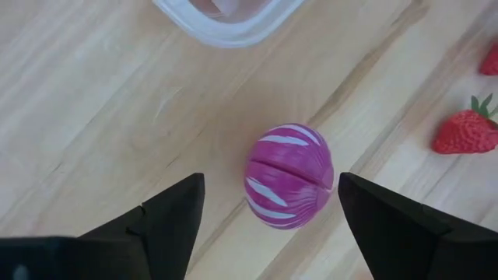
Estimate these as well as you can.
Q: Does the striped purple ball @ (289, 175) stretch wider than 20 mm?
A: Yes.
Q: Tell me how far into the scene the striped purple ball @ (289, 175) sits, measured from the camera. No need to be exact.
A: The depth is 11 cm.
